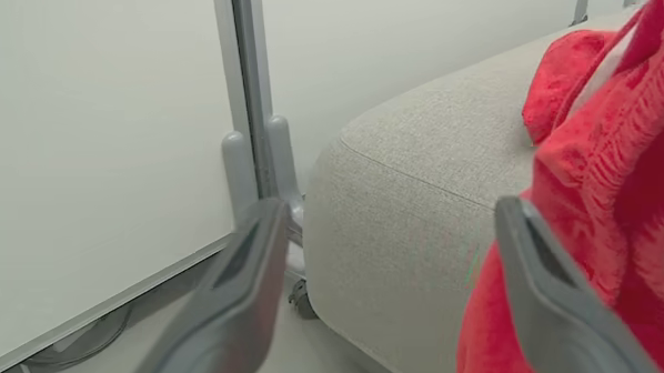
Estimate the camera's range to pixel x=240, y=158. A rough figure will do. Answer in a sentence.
The camera is separated from pixel x=240, y=158 by 83 cm.
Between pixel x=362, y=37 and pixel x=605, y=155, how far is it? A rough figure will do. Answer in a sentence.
The vector from pixel x=605, y=155 to pixel x=362, y=37 has a length of 81 cm.
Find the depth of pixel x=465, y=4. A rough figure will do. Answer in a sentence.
The range from the camera to pixel x=465, y=4 is 108 cm.
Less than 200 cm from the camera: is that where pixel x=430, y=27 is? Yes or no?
yes
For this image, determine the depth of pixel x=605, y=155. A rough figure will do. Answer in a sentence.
From the viewpoint of this photo, pixel x=605, y=155 is 15 cm away.
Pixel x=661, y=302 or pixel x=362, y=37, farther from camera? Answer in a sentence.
Between pixel x=661, y=302 and pixel x=362, y=37, the one lying at greater depth is pixel x=362, y=37.
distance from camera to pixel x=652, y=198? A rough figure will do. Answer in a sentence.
The depth of pixel x=652, y=198 is 15 cm.
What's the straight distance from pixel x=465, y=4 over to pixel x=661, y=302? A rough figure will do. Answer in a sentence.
The 3D distance between pixel x=465, y=4 and pixel x=661, y=302 comes to 103 cm.
